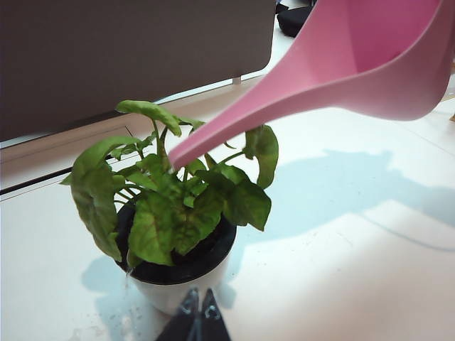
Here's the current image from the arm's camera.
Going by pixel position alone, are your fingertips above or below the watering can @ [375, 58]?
below
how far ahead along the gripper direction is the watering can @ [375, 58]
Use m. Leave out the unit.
0.334
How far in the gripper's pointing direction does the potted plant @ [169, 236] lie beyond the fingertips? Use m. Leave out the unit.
0.123
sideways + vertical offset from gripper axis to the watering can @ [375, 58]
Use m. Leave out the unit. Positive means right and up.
[+0.172, +0.011]
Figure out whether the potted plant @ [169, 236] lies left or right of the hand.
left
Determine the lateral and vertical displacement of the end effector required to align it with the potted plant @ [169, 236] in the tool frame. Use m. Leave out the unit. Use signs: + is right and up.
[-0.040, -0.081]
